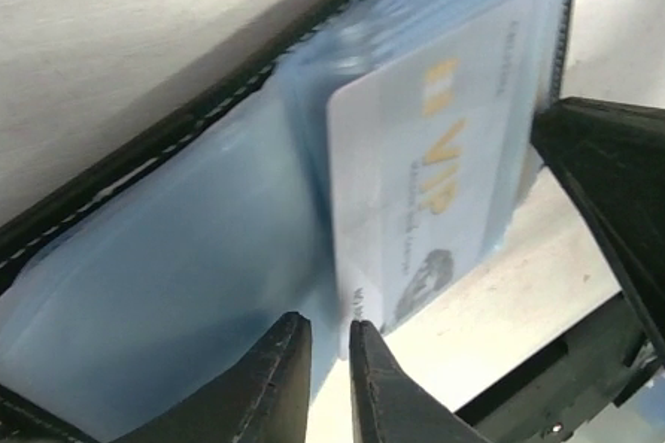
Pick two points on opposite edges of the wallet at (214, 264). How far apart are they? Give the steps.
Physical span ≈ 14.9 cm
Edges: (0, 419), (568, 11)
Apparent span = √((568 − 0)² + (419 − 11)²) = 699 px
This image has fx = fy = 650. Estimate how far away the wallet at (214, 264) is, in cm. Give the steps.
Distance from the camera = focal length × physical span ÷ apparent span = 650 × 14.9 ÷ 699 = 13.9 cm
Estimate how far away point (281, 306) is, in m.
0.145
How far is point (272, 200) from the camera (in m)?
0.125
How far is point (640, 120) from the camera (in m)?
0.160
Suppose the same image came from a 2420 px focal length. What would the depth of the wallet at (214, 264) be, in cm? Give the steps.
Distance from the camera = focal length × physical span ÷ apparent span = 2420 × 14.9 ÷ 699 = 51.6 cm
